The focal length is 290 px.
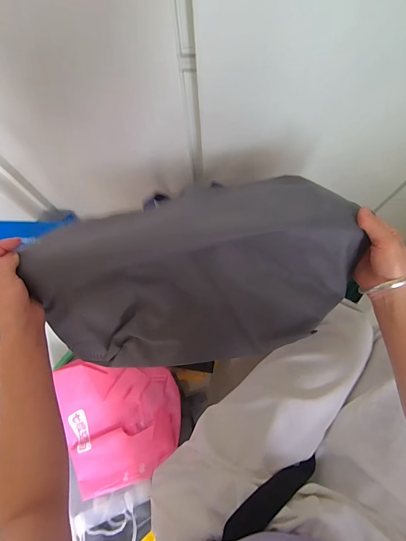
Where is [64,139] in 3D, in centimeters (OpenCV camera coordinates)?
(-26.4, -25.0, 55.3)

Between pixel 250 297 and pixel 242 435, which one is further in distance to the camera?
pixel 242 435

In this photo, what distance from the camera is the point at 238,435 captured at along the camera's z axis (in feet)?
1.372

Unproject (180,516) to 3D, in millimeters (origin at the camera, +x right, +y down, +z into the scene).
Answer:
(-29, 317, 372)

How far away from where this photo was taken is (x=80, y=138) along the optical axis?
546mm

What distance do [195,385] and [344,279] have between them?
0.665 meters

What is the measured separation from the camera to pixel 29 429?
312mm

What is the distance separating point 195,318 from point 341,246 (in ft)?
0.668

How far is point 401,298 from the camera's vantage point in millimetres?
319

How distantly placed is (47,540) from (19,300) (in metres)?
0.237

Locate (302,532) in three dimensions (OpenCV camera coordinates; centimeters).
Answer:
(11.8, 31.0, 34.3)

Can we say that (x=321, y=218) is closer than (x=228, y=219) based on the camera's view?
Yes

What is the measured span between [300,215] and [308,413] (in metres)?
0.286

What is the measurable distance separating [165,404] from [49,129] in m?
0.612

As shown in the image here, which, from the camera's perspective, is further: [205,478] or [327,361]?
[327,361]

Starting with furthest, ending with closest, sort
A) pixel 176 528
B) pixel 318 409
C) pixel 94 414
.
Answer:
pixel 94 414, pixel 318 409, pixel 176 528

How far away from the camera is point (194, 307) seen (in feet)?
1.284

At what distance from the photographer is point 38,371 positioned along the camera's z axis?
1.089 ft

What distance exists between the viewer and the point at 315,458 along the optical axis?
442 mm

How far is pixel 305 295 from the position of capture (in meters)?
0.356

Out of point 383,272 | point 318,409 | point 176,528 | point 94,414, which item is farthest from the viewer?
point 94,414

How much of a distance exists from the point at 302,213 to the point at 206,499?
0.376 meters

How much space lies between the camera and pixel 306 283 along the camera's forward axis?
1.149 ft
